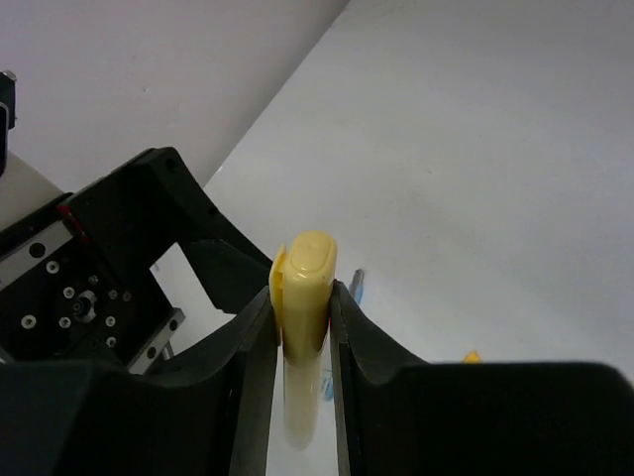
Q: what's the real distance the spot at x=395, y=333 to the spot at x=6, y=189
Use inches. Tell me briefly.
A: A string stretched from the spot at x=395, y=333 to the spot at x=6, y=189 would measure 12.8 inches.
Q: How far away from the viewer does the spot at x=395, y=333 sit? Use inches. Tell me briefly.
A: The depth of the spot at x=395, y=333 is 15.2 inches.
Q: Let me know the depth of the spot at x=541, y=312. Use inches. Tell me briefly.
A: The estimated depth of the spot at x=541, y=312 from the camera is 12.4 inches.
